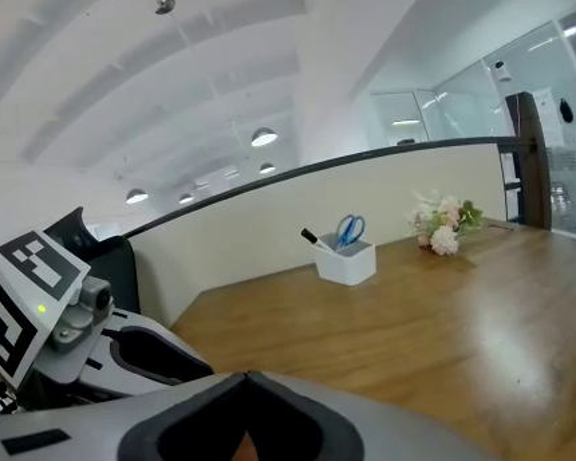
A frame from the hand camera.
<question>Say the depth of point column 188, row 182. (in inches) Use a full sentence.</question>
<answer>The range from the camera to point column 188, row 182 is 200.6 in.</answer>
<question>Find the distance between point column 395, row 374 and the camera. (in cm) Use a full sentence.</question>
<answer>The camera sees point column 395, row 374 at a depth of 16.5 cm.</answer>
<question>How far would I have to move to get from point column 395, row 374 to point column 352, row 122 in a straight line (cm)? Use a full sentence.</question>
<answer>The straight-line distance between point column 395, row 374 and point column 352, row 122 is 379.8 cm.</answer>
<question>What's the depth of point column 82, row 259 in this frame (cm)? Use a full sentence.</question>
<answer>The depth of point column 82, row 259 is 45.7 cm.</answer>
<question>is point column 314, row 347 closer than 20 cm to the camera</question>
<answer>nope</answer>
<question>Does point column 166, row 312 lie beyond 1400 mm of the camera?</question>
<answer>nope</answer>
